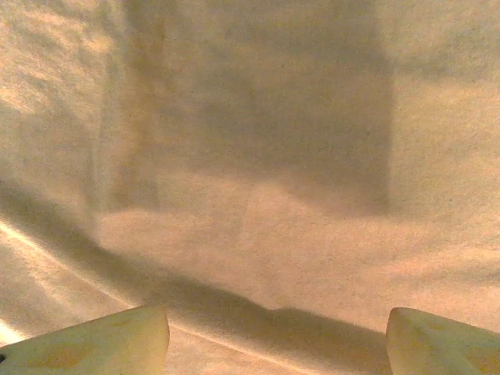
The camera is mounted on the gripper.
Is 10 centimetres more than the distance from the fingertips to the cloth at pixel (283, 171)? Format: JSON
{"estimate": true}

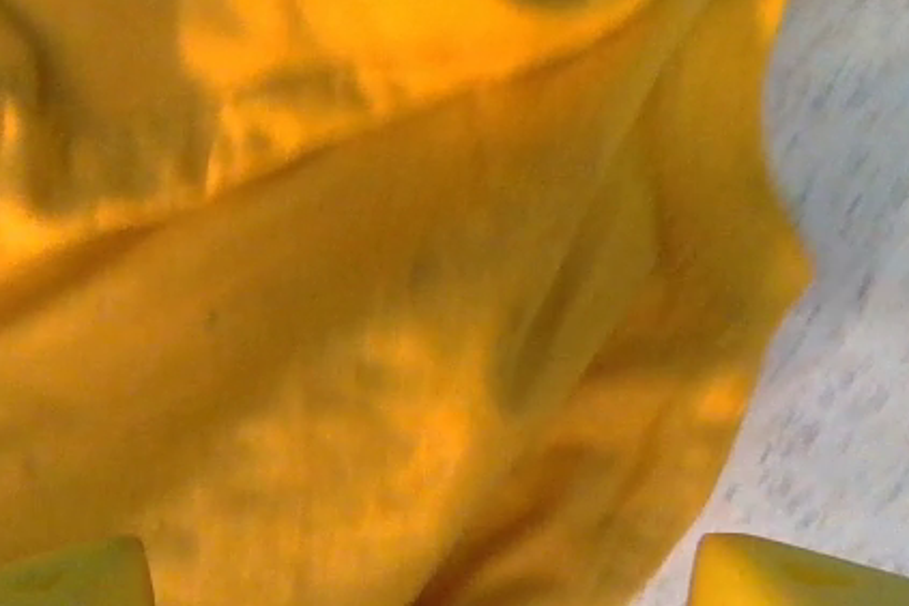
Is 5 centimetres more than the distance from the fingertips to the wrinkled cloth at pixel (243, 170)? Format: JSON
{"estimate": false}

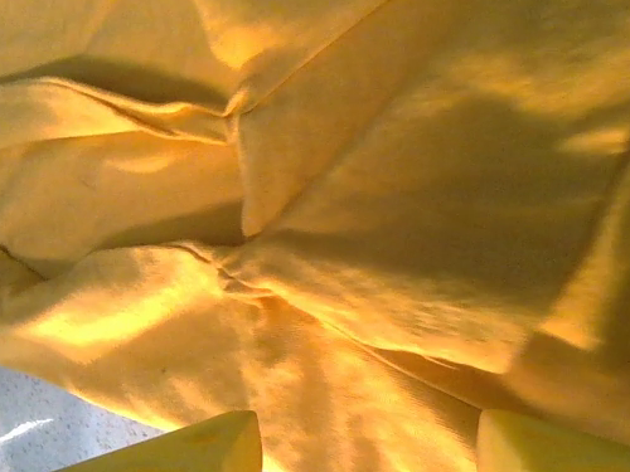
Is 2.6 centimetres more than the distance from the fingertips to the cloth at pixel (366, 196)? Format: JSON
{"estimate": false}

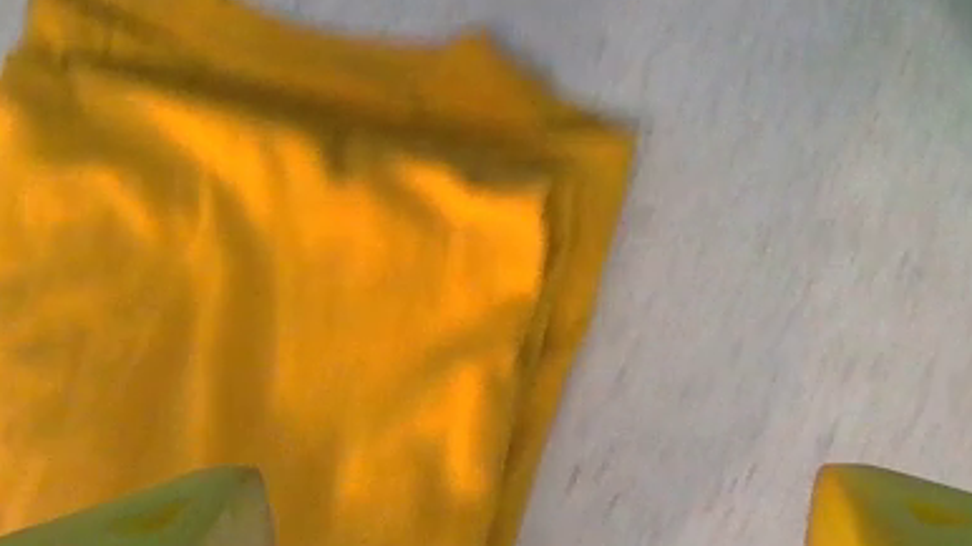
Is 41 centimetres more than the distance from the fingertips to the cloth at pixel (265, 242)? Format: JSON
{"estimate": true}

